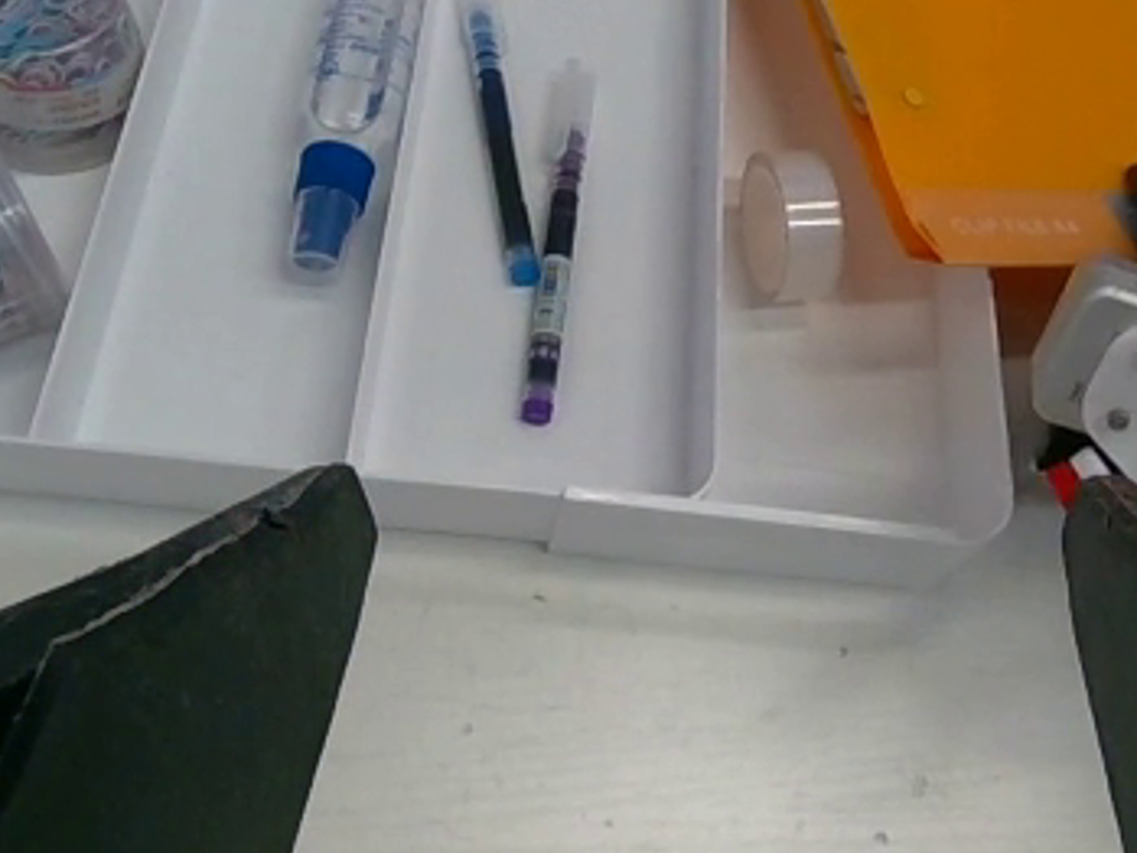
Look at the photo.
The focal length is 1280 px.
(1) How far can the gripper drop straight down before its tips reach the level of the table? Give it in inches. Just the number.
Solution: 9.2
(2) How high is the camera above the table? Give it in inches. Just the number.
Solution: 14.5
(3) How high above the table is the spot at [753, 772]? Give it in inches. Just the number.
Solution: 0.0
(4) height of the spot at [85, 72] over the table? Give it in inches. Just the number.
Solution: 1.6
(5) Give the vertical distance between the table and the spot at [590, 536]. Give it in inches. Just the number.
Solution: 0.7
